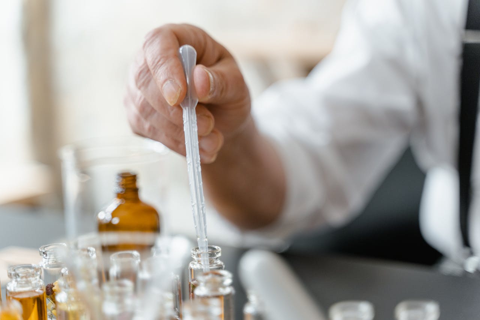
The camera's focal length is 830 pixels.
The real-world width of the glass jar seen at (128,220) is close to 4.9 cm.
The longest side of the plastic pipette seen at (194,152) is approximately 14.3 cm.
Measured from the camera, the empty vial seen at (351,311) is 45.8 cm away.
